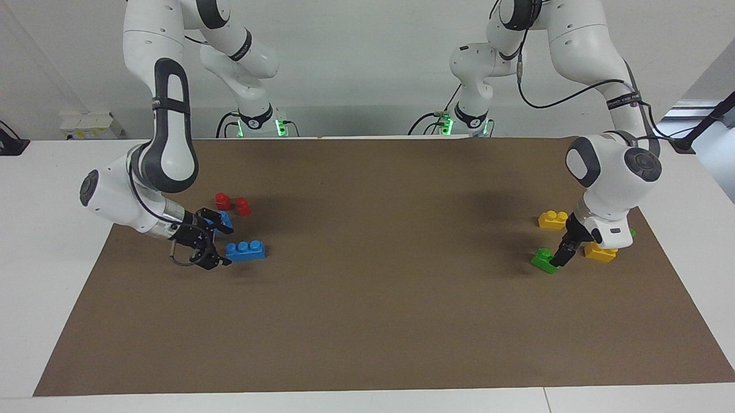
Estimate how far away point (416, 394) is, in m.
0.779
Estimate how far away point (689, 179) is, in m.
1.178
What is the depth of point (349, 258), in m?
0.972
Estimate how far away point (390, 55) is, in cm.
167.3
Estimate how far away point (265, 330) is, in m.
0.858
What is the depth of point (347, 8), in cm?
149.0
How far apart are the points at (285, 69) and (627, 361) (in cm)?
168.0
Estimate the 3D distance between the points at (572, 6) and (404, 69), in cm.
107.2
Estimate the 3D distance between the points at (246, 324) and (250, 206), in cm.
35.6
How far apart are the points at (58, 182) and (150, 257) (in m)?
0.454
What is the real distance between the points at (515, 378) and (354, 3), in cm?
146.5
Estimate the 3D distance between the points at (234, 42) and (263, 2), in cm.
58.8
